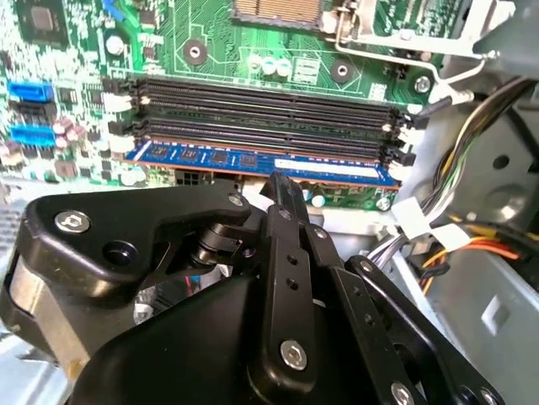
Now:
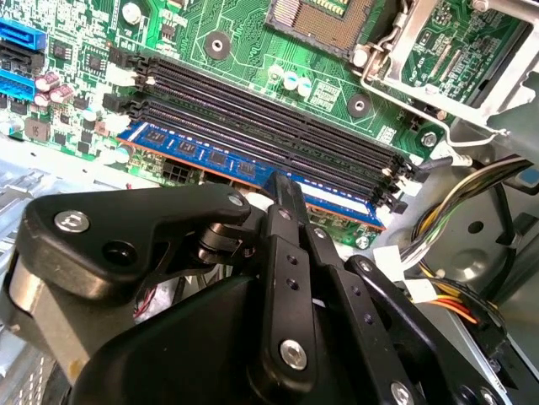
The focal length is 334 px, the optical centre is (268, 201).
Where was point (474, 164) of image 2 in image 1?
[478, 97]
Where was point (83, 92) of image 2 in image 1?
[94, 126]
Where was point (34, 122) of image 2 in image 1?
[61, 163]
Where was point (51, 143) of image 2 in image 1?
[80, 178]
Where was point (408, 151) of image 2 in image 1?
[405, 102]
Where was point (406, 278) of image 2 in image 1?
[433, 227]
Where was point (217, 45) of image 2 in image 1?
[195, 51]
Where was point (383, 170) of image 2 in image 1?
[383, 127]
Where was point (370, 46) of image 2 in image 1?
[336, 10]
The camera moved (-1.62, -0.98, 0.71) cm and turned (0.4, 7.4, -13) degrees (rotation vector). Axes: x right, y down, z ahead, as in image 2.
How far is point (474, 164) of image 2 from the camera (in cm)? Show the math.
Same point in image 1: (478, 97)
Lens distortion: small
Without the rotation = (478, 97) rotated by (-0.4, -7.4, 13) degrees = (438, 148)
Parallax in x = 438 - 474 = -36 px
Pixels from centre = 438 - 268 = 170 px
Depth = (focal length · move right - pixels from centre · move ahead) / parallax = (334 · (-1.62) - 170 · 0.71) / (-36) = (-541.08 - 120.7) / (-36) = -661.78 / (-36) = 18.4 cm
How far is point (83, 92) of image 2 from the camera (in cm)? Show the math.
Same point in image 1: (94, 126)
Lens distortion: small
Without the rotation = (94, 126) rotated by (-0.4, -7.4, 13) degrees = (59, 78)
Parallax in x = 59 - 83 = -24 px
Pixels from centre = 59 - 268 = -209 px
Depth = (focal length · move right - pixels from centre · move ahead) / parallax = (334 · (-1.62) - (-209) · 0.71) / (-24) = (-541.08 - (-148.39)) / (-24) = -392.69 / (-24) = 16.4 cm
